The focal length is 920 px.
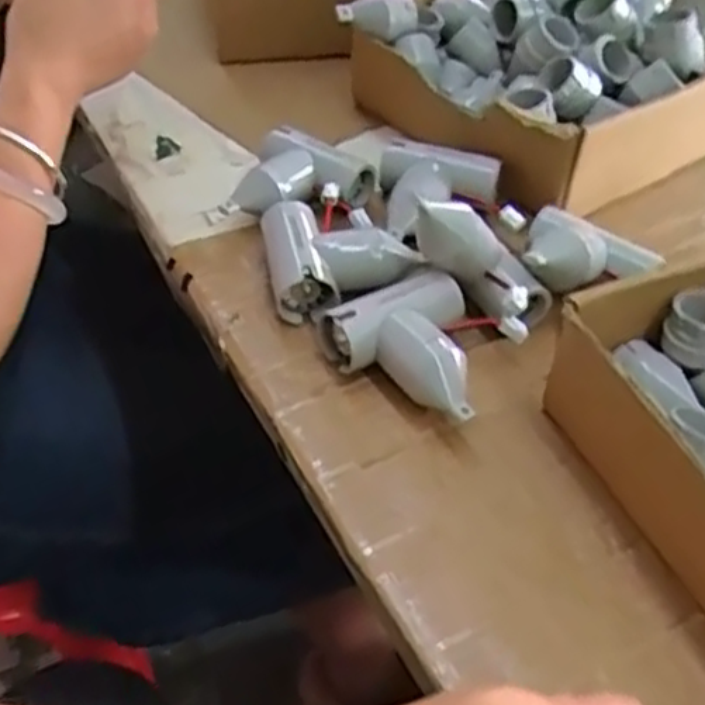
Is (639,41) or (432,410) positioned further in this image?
(639,41)

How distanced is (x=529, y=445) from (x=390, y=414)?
0.070 metres

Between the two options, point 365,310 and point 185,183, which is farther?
point 185,183

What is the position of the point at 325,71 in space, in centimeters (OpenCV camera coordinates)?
(-2.2, -23.1, 74.6)

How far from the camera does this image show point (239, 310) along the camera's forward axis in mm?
516

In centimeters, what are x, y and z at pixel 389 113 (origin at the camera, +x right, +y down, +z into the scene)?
(2.6, -16.9, 64.4)

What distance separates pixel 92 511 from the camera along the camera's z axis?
26.99 inches

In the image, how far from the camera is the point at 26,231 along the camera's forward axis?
19.40 inches

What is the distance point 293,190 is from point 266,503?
273 millimetres

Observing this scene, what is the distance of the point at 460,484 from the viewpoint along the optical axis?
0.442 metres

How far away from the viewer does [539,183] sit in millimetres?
577

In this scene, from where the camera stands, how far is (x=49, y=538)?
66.5 cm

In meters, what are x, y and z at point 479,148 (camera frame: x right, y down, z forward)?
(0.081, -0.131, 0.589)

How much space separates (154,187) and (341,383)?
0.217 meters

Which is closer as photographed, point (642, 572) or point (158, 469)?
point (642, 572)

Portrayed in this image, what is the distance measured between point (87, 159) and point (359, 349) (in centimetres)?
165.5

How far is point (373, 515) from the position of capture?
42.6 cm

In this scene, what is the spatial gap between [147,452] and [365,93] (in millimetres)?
316

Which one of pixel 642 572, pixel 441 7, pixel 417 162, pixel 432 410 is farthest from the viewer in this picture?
pixel 441 7

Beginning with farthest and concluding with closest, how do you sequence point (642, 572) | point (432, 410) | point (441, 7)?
point (441, 7), point (432, 410), point (642, 572)

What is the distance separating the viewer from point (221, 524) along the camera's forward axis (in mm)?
733

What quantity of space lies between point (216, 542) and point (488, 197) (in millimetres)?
355

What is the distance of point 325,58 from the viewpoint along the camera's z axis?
2.469 ft
